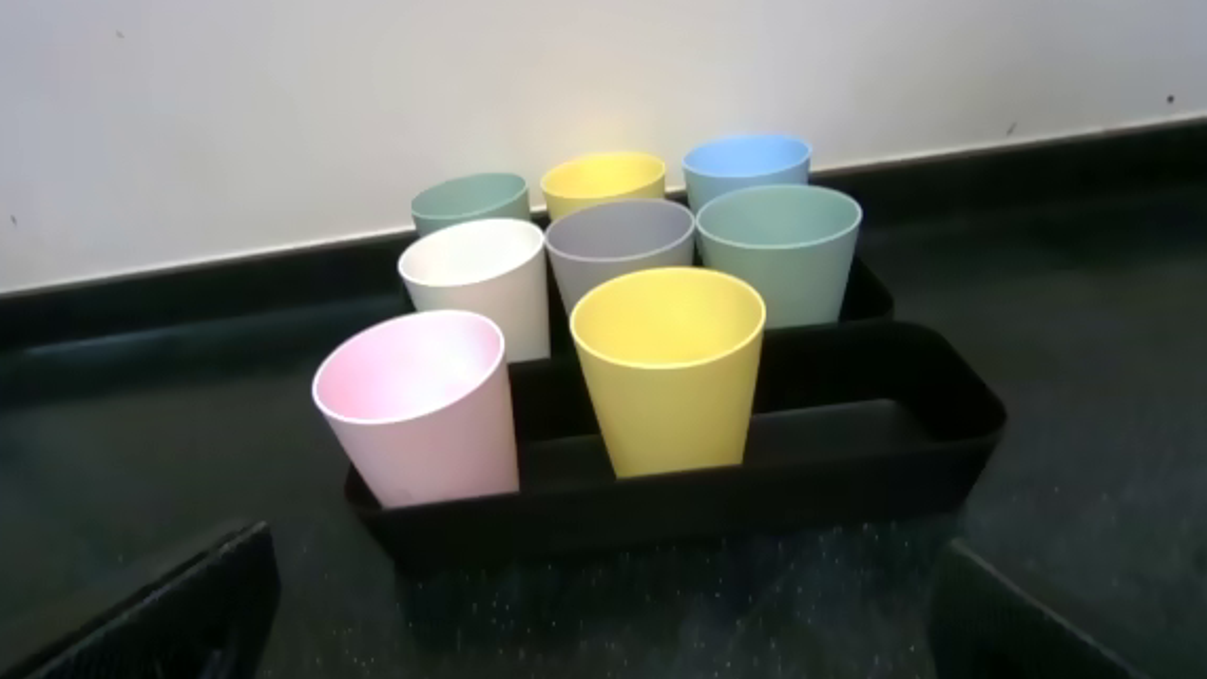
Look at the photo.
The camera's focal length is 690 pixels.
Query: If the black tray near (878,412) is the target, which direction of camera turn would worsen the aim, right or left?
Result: left
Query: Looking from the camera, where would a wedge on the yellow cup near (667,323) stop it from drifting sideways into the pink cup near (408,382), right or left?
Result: left
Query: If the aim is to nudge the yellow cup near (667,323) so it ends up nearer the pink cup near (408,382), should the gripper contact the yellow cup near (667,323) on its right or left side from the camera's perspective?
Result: right
